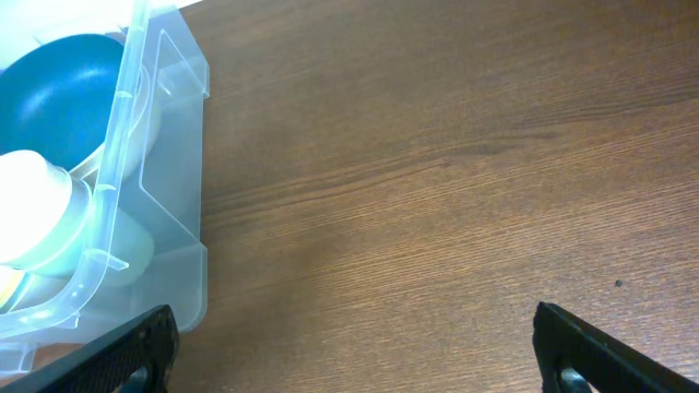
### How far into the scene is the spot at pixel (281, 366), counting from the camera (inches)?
Close to 10.5 inches.

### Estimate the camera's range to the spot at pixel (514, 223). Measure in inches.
The camera is 11.1 inches from the spot at pixel (514, 223).

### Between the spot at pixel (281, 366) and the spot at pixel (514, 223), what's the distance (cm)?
Around 21.3 centimetres.

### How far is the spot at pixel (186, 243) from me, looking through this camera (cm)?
About 32.0 centimetres.

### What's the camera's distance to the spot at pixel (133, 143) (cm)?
The spot at pixel (133, 143) sits about 25.6 centimetres away.

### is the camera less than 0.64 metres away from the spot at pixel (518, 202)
Yes

